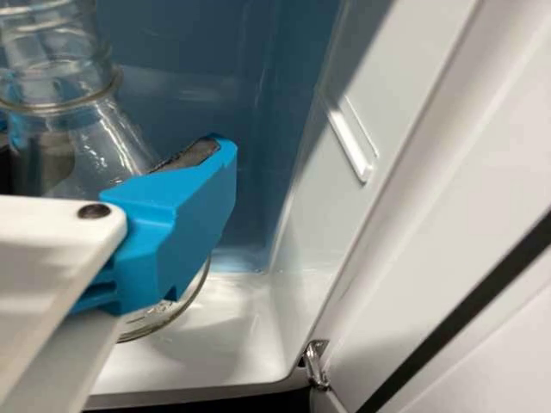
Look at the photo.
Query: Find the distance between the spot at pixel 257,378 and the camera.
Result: Relative to the camera, the spot at pixel 257,378 sits at a depth of 0.234 m.
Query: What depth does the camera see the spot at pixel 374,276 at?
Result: Looking through the camera, the spot at pixel 374,276 is about 0.155 m away.
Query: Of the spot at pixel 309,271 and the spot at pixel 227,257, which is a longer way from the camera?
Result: Ranking the spot at pixel 309,271 and the spot at pixel 227,257 by depth, the farther comes out as the spot at pixel 227,257.
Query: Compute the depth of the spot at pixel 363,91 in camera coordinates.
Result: The spot at pixel 363,91 appears at a camera distance of 0.143 m.
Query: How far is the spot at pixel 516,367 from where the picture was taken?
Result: The distance between the lens and the spot at pixel 516,367 is 0.118 m.
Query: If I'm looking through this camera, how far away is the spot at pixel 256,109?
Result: The camera sees the spot at pixel 256,109 at a depth of 0.328 m.
